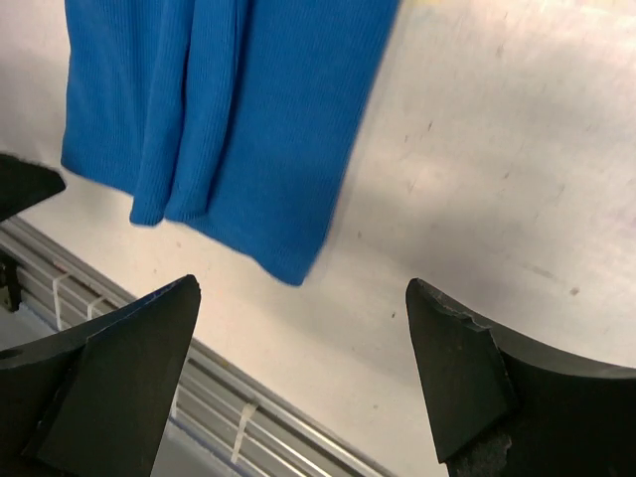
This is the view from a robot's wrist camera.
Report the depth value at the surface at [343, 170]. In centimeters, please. 17.4 cm.
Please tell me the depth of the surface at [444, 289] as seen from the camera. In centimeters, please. 17.3 cm.
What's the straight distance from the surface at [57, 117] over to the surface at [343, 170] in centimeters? 21.3 cm.
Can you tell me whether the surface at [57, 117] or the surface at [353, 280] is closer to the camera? The surface at [353, 280].
